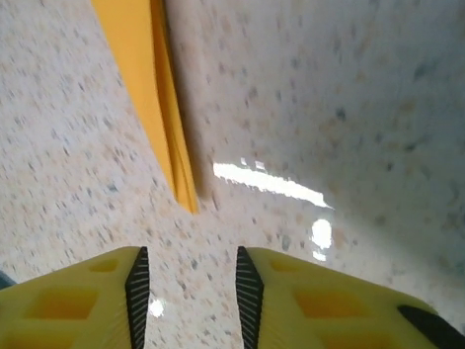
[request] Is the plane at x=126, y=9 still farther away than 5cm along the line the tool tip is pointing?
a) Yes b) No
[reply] a
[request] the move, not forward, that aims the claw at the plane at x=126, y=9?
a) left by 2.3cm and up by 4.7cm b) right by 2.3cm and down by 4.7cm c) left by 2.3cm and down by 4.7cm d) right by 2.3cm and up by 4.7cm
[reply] a
